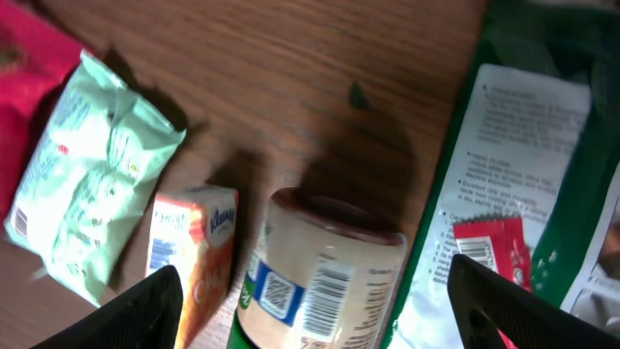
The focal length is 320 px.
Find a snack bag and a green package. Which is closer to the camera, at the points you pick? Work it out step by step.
Snack bag: at (195, 212), depth ≈ 13.6 cm
Green package: at (110, 141), depth ≈ 16.9 cm
Comparison: 13.6 < 16.9
Closer to the camera: snack bag
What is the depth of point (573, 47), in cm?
15.3
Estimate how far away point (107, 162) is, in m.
0.173
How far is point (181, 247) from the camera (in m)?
0.137
